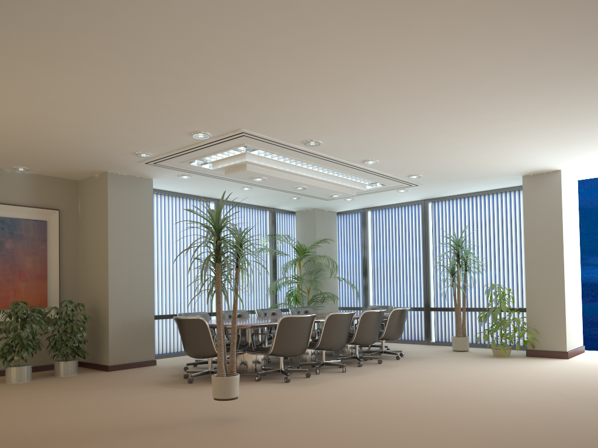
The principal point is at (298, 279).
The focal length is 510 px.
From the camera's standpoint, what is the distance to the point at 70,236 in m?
8.32

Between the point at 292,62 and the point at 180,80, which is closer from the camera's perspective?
the point at 292,62

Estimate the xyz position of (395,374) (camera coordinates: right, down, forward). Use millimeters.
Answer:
(1301, 1303, 6976)

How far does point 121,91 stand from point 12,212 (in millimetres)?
3927

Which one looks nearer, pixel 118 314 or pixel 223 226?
pixel 223 226

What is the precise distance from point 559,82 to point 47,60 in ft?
14.7

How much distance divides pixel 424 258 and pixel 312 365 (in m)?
4.44

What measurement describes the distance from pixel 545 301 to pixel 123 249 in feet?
22.4

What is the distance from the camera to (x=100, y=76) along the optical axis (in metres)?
4.45

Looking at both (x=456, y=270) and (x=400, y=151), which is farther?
(x=456, y=270)

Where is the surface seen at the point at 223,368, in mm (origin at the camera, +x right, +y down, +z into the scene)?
(-665, 800, 4563)

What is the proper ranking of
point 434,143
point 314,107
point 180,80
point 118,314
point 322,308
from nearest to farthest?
point 180,80 → point 314,107 → point 434,143 → point 118,314 → point 322,308

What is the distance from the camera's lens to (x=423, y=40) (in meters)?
3.93

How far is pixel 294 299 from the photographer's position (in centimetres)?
1131

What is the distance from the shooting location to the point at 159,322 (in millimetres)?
9303

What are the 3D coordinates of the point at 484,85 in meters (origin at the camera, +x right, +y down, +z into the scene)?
(1.73, -1.81, 4.81)

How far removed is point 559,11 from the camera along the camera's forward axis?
140 inches

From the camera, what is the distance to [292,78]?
4.58 meters

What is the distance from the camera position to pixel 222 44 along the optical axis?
393 cm

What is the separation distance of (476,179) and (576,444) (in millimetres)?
6022

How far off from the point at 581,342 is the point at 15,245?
9339mm

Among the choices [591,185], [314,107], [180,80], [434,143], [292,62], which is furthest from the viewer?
[591,185]

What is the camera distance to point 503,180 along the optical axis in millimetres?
9028
